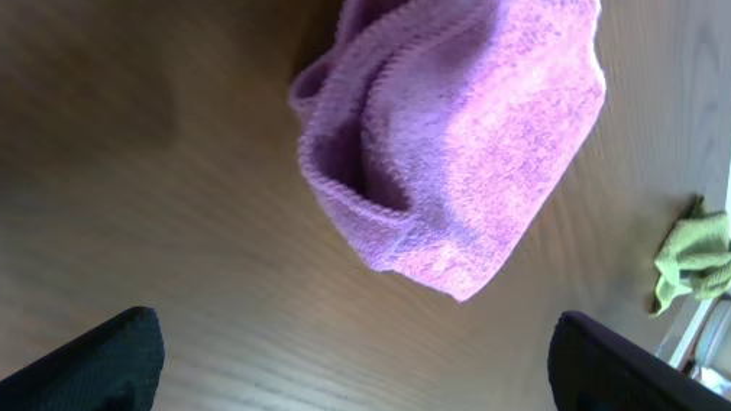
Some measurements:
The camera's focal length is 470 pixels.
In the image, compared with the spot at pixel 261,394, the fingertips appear higher.
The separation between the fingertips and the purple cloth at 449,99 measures 9 cm.
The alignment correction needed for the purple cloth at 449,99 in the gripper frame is 3 cm to the right and 2 cm up.
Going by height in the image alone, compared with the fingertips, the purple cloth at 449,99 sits higher.
